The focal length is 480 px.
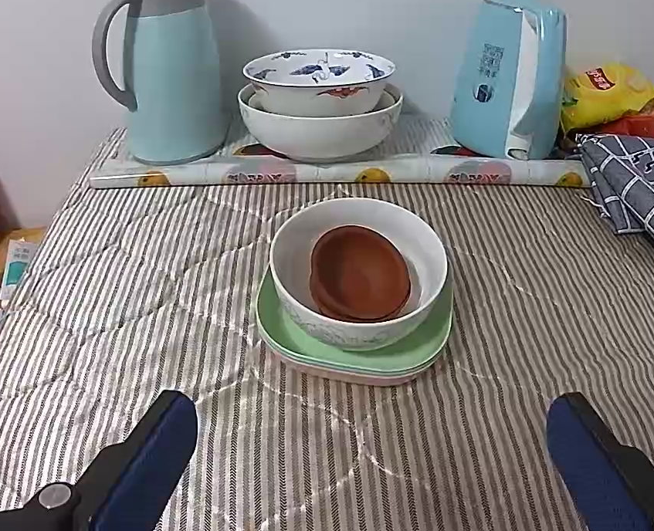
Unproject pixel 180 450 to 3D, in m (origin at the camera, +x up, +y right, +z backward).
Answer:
(-0.044, -0.036, -0.103)

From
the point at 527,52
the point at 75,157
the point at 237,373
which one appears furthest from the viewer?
the point at 75,157

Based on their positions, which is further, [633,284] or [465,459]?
[633,284]

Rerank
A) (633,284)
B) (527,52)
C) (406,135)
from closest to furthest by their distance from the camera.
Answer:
(633,284)
(527,52)
(406,135)

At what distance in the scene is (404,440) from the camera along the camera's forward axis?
0.304m

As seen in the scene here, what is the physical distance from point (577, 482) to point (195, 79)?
0.543 m

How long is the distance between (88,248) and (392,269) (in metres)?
0.313

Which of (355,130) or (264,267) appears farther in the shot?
(355,130)

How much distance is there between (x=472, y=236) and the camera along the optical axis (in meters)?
0.466

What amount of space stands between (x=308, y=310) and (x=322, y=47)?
1.509ft

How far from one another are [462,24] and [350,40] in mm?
164

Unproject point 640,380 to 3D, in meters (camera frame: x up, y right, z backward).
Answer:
(-0.099, 0.264, -0.331)

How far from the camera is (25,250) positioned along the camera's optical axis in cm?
63.4

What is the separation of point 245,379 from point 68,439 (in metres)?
0.145

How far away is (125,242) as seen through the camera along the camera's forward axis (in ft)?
1.490

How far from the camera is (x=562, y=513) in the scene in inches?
10.03

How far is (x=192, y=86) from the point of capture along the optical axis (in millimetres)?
512

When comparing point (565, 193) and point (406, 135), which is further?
point (406, 135)

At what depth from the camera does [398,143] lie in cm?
60.5

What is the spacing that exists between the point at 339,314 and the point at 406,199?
0.232 meters

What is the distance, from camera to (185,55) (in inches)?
19.17

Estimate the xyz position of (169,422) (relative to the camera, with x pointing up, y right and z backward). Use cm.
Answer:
(-3.5, -3.6, -10.0)

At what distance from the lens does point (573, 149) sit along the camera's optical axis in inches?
22.27
